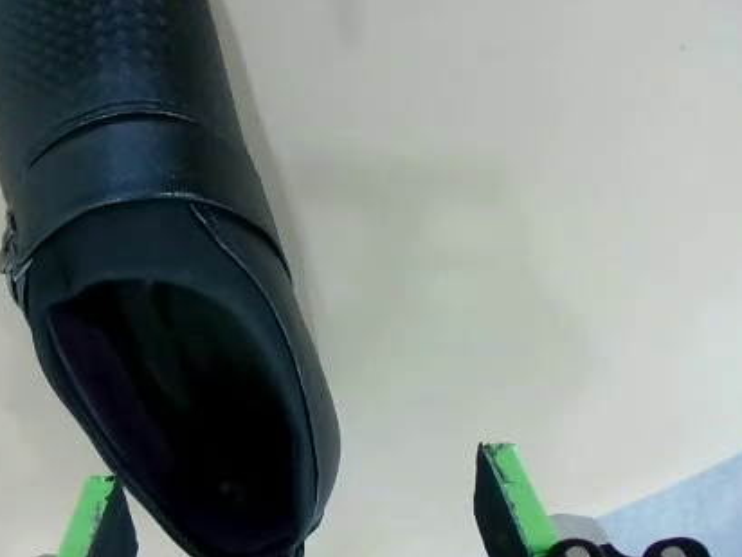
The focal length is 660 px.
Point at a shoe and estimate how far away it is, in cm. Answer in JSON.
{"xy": [143, 258], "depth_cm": 14.3}
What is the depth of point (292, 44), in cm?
22.8
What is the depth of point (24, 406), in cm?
27.2
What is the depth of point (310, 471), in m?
0.177
